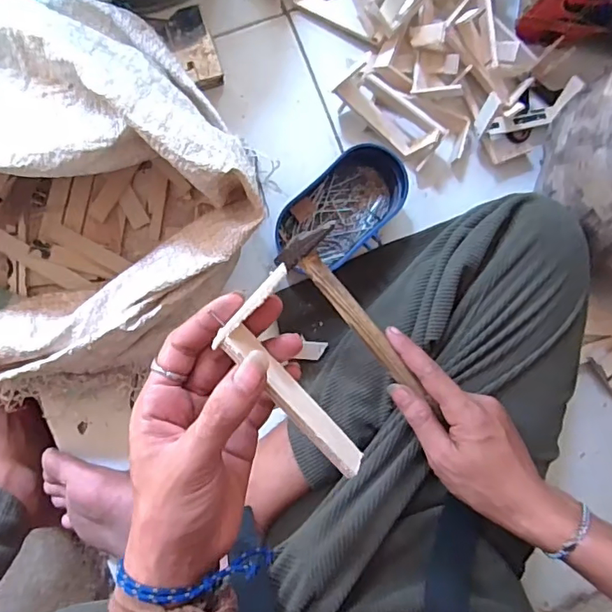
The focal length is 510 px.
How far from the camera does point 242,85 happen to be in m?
0.548

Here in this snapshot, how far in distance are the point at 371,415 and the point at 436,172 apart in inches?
11.15

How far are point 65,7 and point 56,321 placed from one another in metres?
0.277

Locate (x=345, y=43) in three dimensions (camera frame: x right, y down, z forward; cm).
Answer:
(4.3, -28.9, 56.1)

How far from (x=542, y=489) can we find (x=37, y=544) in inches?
22.75

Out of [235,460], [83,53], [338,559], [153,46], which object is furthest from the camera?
[153,46]

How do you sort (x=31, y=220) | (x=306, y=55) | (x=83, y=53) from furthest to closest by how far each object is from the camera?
1. (x=306, y=55)
2. (x=31, y=220)
3. (x=83, y=53)

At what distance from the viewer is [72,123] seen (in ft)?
1.193

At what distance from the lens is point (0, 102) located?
0.361m

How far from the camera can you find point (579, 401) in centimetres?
60.4

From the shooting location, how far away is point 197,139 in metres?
0.365

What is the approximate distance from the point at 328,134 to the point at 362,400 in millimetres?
291

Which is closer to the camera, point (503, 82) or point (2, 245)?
point (2, 245)

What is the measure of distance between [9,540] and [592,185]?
623 millimetres

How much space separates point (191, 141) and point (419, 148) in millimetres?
288

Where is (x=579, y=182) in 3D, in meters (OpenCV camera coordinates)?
(0.258, -0.117, 0.495)

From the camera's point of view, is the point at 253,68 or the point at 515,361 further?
the point at 253,68

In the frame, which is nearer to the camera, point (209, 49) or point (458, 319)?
point (458, 319)

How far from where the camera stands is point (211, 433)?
0.250m

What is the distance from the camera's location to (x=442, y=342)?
46.2 cm

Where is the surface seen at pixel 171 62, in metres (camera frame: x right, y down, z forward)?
(-0.122, -0.220, 0.455)

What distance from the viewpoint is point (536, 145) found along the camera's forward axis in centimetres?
58.2

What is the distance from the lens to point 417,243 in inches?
22.01
